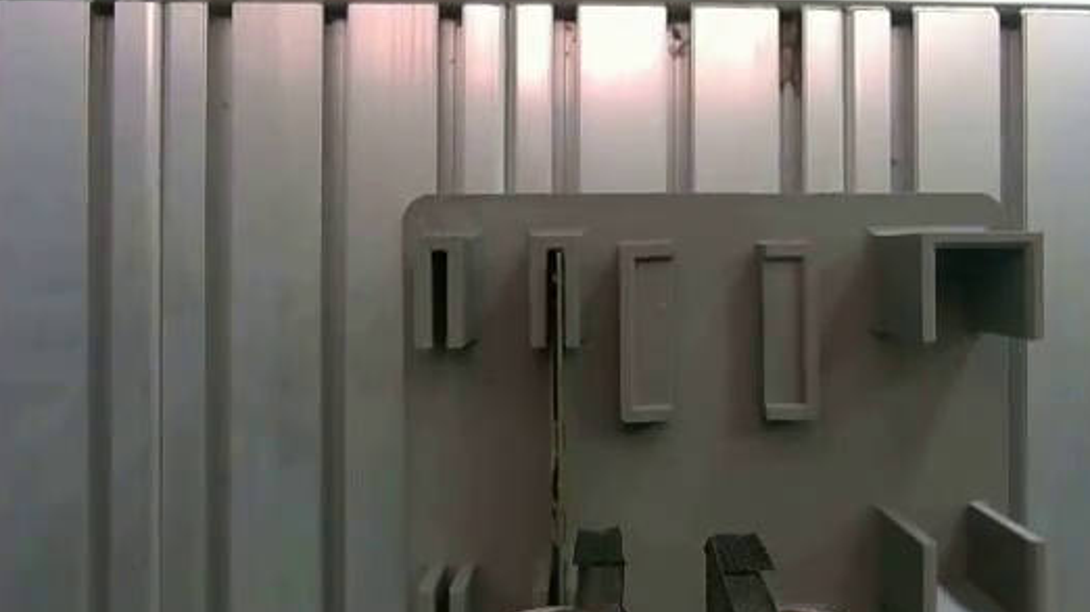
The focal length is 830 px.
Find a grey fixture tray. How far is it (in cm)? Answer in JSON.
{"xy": [786, 362], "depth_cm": 27.2}
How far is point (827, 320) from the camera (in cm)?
28.2
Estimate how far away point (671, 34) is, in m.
0.30
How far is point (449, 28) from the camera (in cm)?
29.1
